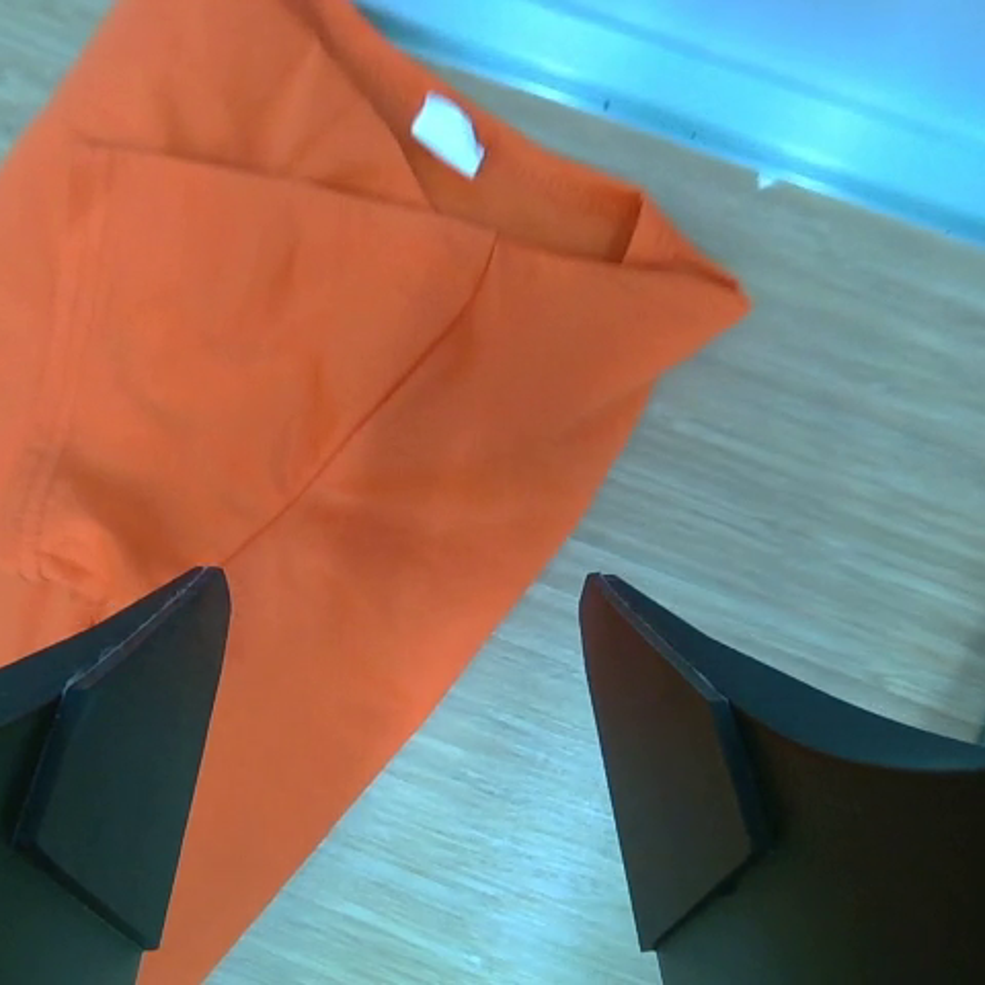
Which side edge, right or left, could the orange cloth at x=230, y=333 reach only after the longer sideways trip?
Right.
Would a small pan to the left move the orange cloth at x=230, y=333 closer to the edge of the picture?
No.
